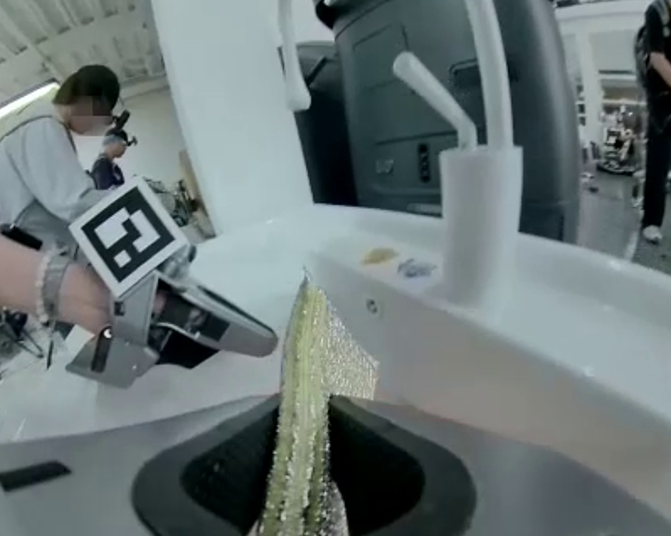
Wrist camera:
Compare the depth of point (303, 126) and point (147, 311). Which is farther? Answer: The farther one is point (303, 126).
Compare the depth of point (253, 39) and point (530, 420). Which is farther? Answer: The farther one is point (253, 39).
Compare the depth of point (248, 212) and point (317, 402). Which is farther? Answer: The farther one is point (248, 212).
